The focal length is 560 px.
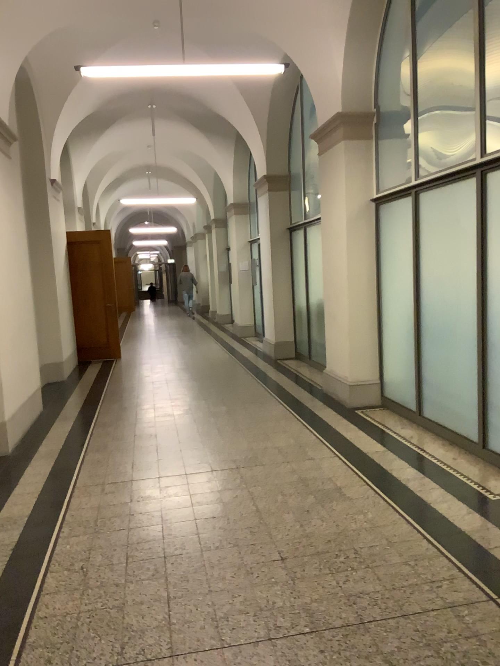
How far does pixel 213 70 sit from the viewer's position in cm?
407

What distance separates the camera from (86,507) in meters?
3.63

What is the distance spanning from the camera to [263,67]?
165 inches

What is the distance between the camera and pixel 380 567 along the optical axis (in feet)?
9.07

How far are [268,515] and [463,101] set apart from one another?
3.20 m

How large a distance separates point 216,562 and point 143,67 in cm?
334

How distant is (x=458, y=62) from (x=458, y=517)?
316 cm

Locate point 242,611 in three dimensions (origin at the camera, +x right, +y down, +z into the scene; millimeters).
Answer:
(-39, 1248, 2471)

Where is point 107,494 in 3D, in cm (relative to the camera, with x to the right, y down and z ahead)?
(-99, 112, 381)

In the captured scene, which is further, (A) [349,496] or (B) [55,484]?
(B) [55,484]

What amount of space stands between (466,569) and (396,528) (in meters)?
0.51

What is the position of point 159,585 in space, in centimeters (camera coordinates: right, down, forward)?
(-45, 124, 270)

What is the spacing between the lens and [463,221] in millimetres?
4270

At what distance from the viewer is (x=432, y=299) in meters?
4.83

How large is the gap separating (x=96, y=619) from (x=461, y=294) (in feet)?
11.2

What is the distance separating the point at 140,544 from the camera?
3.12 meters

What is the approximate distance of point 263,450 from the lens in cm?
461

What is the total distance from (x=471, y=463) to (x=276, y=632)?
90.0 inches

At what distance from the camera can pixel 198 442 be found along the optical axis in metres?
4.84
